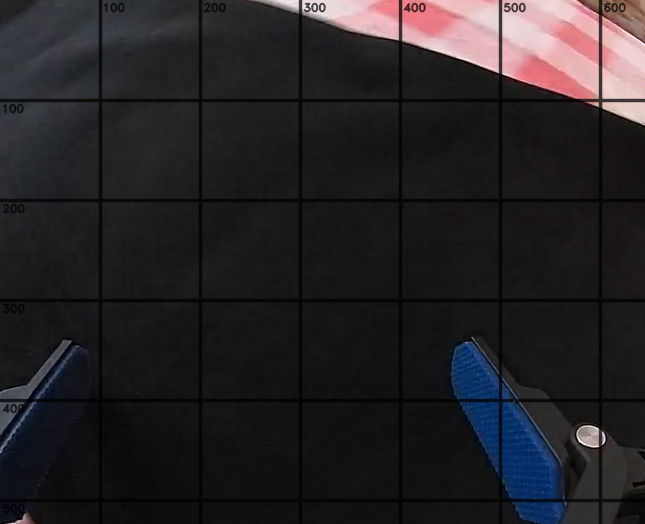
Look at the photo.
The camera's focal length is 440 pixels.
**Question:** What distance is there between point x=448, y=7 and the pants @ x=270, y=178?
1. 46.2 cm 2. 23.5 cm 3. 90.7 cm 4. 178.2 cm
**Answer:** 2.

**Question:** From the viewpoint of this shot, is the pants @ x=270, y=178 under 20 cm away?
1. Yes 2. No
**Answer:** 1.

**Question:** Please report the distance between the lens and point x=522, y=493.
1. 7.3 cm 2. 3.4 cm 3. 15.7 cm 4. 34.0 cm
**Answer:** 1.

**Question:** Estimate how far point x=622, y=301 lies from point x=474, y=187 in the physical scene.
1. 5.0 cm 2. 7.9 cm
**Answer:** 2.

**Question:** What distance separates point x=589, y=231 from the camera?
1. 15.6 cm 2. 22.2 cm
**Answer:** 1.

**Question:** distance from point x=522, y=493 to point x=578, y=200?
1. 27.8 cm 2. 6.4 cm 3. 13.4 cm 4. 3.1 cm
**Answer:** 3.

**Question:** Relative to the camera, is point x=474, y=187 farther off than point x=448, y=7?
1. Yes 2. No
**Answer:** 2.

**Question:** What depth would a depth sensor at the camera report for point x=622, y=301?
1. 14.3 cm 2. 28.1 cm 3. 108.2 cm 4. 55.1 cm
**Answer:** 1.

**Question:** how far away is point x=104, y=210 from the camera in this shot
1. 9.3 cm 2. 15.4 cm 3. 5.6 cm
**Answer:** 2.

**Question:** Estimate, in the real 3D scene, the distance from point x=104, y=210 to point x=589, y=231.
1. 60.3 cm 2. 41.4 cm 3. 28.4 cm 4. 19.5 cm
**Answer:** 4.

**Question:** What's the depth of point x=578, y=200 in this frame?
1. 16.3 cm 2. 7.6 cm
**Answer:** 1.

